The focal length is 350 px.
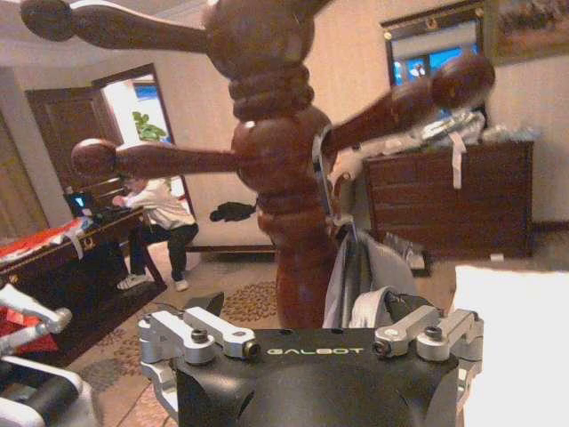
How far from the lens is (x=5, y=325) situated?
6.434 ft

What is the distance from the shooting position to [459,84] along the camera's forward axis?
189 millimetres

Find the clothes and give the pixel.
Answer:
(364, 277)

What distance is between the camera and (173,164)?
26.6 cm

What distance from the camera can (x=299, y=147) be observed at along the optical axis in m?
0.265

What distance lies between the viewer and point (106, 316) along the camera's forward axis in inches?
113.34

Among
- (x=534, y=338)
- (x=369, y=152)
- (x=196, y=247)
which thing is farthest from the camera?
(x=196, y=247)

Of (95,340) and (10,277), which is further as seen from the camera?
(95,340)

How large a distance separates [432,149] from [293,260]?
268.3cm

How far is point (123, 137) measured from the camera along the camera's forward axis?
4.532 meters

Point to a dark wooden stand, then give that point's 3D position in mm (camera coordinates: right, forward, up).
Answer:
(276,177), at (-8, 273, 31)

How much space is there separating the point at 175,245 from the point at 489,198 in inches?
103.32

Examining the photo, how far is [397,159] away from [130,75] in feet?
10.212

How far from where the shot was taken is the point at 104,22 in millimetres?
234

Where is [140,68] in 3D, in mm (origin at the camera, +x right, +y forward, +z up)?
(-1618, 3863, 1659)

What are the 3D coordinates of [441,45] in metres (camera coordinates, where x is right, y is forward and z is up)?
(1.245, 2.779, 1.373)

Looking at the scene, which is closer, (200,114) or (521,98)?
(521,98)

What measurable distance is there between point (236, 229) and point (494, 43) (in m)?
2.618

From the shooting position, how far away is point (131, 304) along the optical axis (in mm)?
3025
